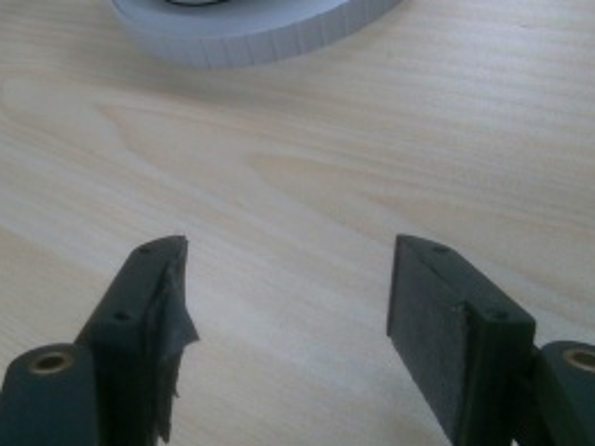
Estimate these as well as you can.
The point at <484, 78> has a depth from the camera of 18.9 centimetres.
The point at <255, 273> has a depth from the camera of 15.9 centimetres.
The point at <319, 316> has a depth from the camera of 14.8 centimetres.
